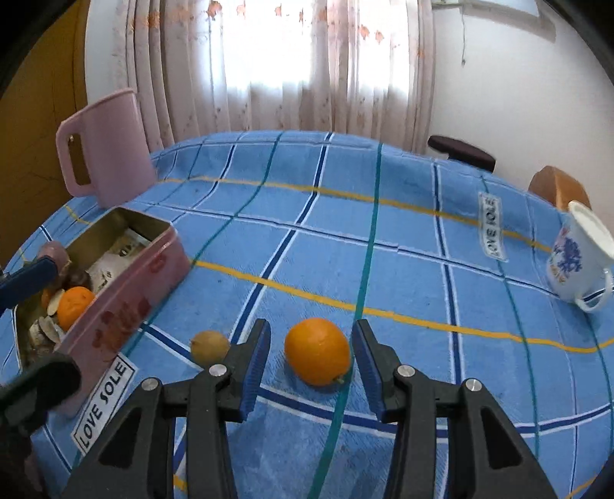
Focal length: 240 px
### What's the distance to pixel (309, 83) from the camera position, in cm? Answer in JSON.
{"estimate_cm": 103.7}

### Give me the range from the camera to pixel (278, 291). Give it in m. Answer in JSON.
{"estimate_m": 0.178}

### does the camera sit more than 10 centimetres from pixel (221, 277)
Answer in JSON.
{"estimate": true}

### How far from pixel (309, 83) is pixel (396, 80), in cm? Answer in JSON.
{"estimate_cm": 89.2}

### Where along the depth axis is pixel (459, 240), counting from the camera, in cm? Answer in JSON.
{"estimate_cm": 22.5}

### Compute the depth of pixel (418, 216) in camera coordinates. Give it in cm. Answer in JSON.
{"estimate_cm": 25.0}

